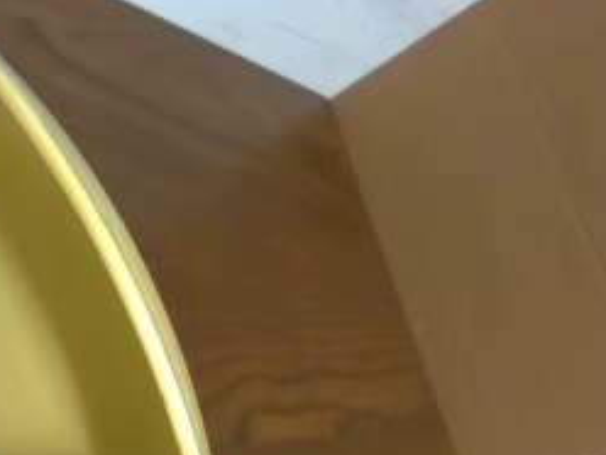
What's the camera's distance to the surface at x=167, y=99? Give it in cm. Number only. 56
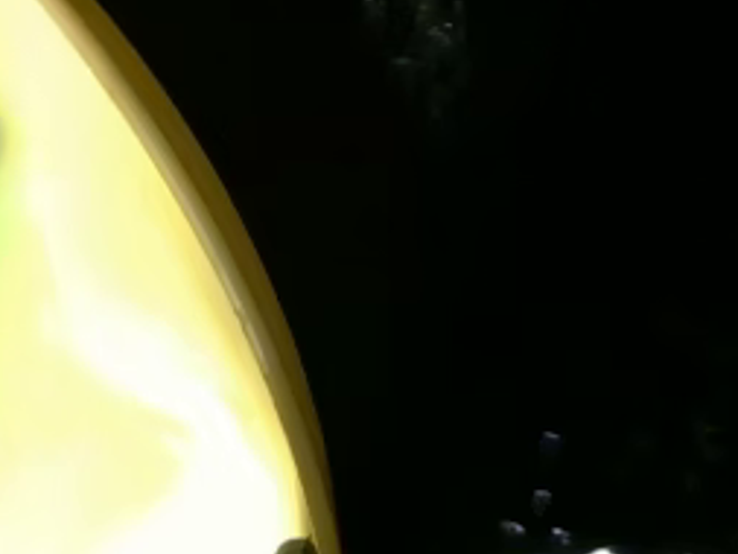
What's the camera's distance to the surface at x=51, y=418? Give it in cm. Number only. 10
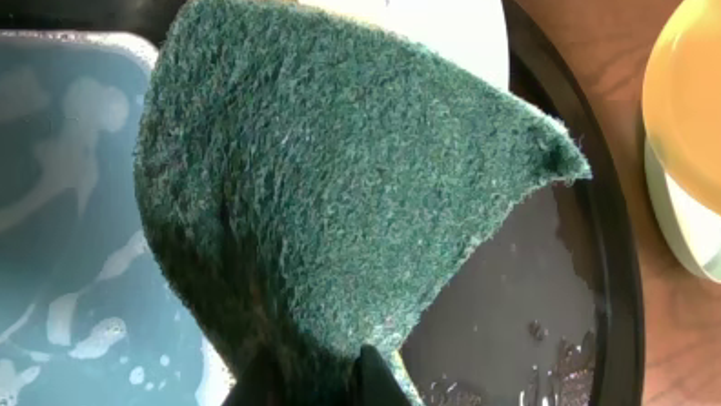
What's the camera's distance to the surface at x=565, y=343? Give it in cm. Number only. 42
